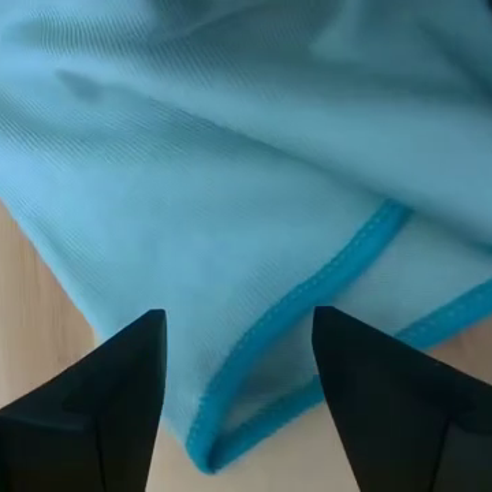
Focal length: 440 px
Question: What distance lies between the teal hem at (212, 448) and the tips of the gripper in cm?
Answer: 4.1 cm

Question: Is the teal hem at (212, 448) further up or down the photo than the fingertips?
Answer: down

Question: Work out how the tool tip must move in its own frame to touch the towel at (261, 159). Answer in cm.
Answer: right by 0.8 cm, up by 3.7 cm and forward by 2.9 cm

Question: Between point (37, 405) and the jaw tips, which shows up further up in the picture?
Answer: the jaw tips

